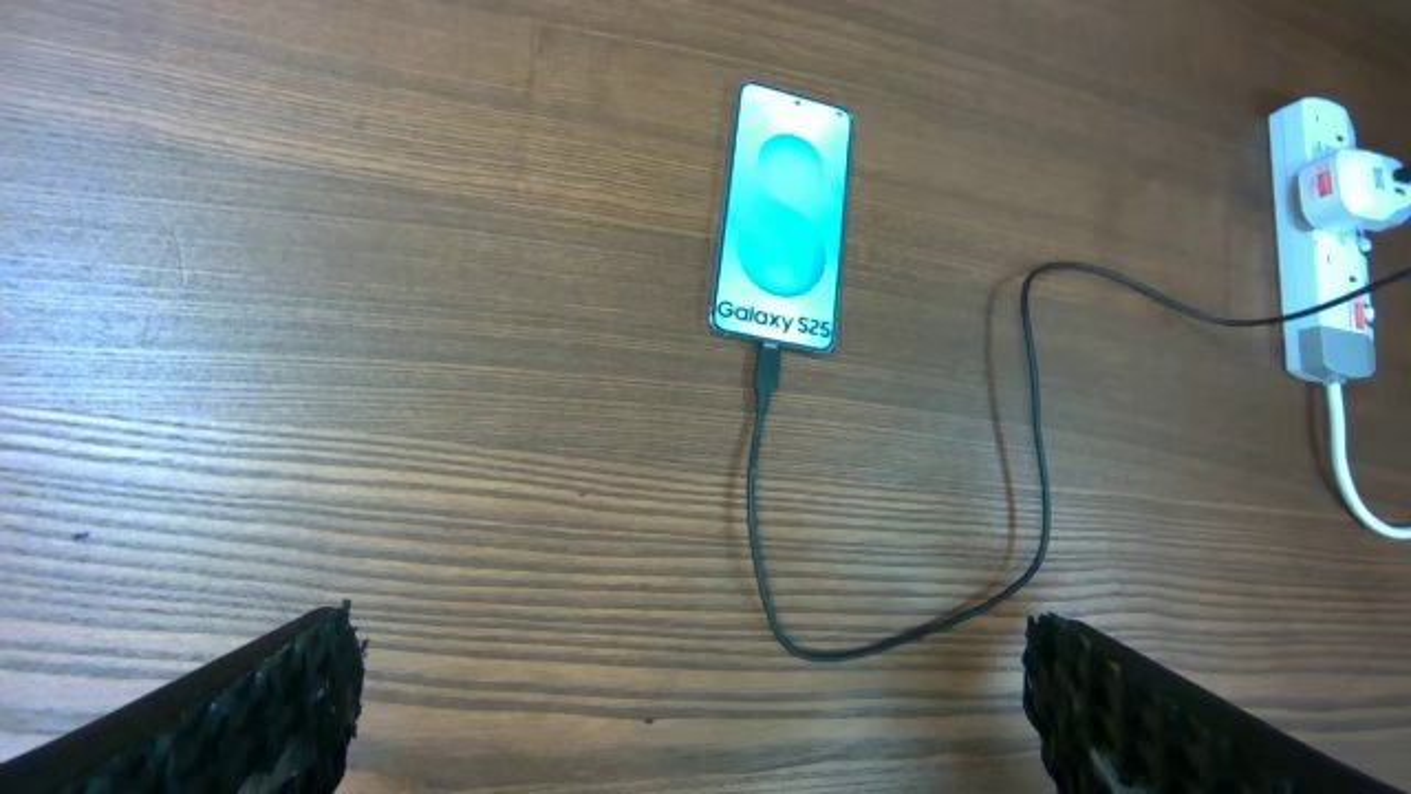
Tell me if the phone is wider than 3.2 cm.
Yep
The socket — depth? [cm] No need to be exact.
48 cm
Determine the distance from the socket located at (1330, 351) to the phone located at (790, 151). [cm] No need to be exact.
40 cm
